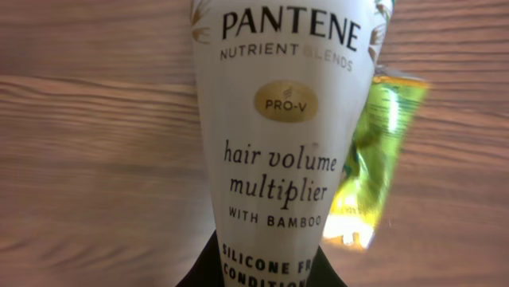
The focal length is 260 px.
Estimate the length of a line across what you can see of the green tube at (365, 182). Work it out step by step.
True size ≈ 12.9 cm
Edge pixels: (342, 246), (404, 74)
Size in the image = sqrt((404 - 342)^2 + (246 - 74)^2) = 183 px
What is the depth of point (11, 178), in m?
0.242
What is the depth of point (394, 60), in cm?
21.1
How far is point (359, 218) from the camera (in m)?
0.190
